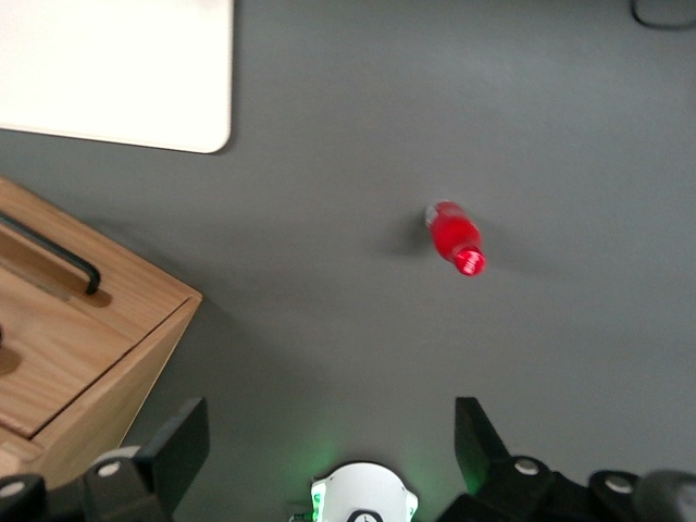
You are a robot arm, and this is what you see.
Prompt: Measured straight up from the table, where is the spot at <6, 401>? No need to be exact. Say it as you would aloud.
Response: Thirty centimetres.

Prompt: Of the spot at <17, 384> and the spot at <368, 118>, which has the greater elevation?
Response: The spot at <17, 384>.

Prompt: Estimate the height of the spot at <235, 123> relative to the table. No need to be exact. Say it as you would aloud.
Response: Zero centimetres.

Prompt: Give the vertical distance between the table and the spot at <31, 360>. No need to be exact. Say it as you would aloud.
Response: Twenty-six centimetres.

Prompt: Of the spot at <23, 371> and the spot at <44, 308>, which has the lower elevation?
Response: The spot at <44, 308>.

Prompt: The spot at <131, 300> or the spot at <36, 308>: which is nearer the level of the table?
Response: The spot at <131, 300>.

